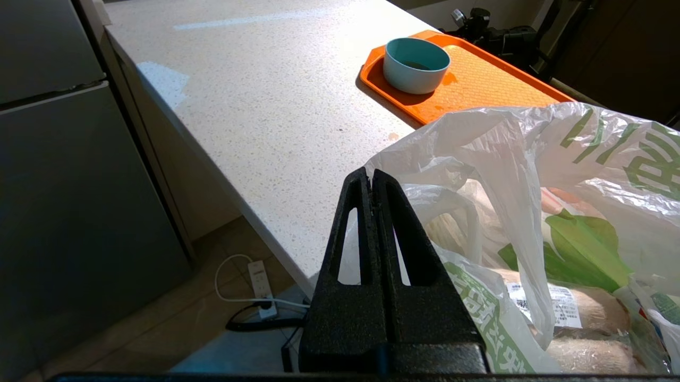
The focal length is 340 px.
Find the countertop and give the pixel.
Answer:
[265, 106]

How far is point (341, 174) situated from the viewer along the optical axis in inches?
14.30

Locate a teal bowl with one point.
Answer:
(416, 63)

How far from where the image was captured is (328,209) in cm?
33.3

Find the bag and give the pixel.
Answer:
(531, 175)

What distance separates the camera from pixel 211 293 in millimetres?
1033

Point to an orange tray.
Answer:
(478, 79)

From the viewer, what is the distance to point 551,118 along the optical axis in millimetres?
272

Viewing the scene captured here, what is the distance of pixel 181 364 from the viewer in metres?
0.897

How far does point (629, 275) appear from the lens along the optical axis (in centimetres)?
28.1
